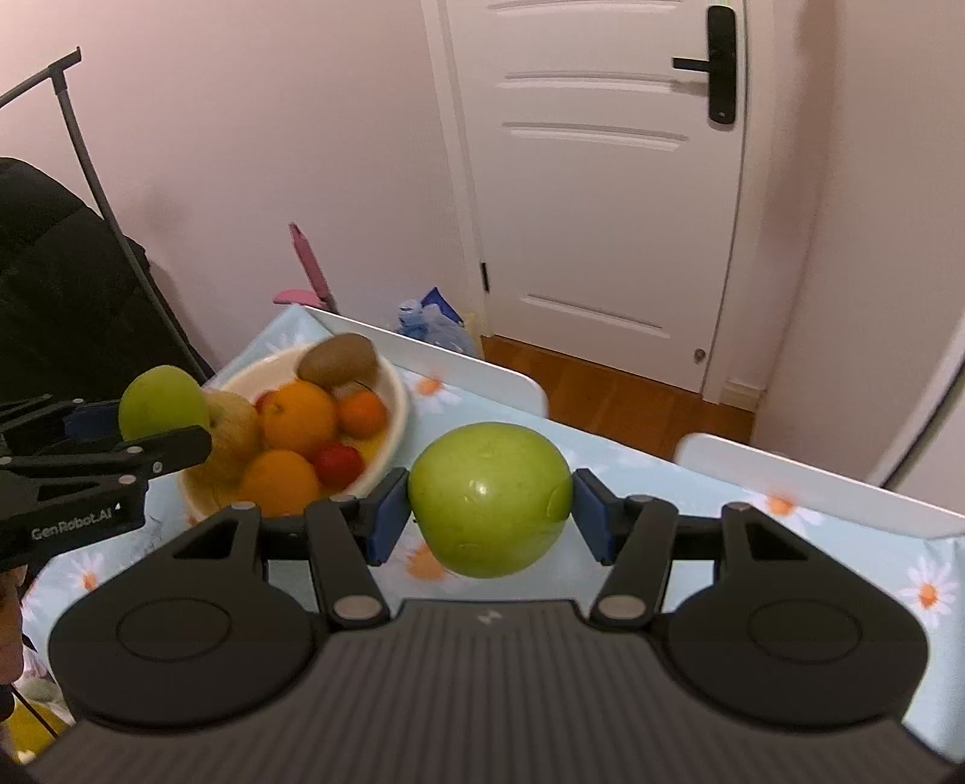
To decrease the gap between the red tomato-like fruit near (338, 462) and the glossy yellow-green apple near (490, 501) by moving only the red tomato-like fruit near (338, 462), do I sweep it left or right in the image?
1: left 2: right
2
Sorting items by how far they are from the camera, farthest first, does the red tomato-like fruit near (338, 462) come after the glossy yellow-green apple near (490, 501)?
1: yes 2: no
2
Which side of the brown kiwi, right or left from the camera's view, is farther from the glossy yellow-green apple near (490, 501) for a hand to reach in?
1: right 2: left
2
